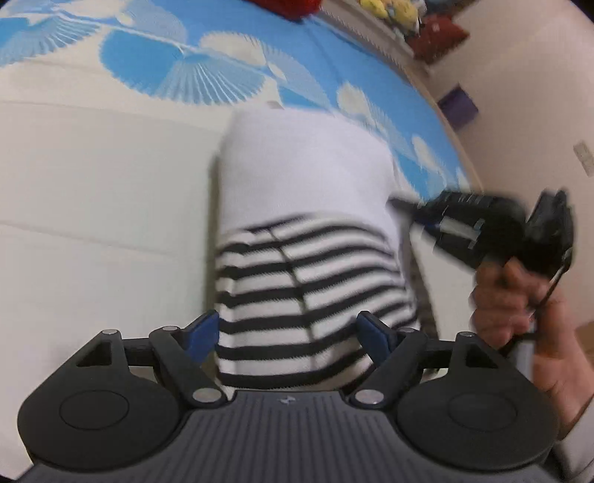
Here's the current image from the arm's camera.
**Question:** Give the pixel coordinates of a striped garment.
**Answer:** (308,237)

**Question:** Which is the more faraway one, the surface at (486,300) or the surface at (254,71)?
**Answer:** The surface at (254,71).

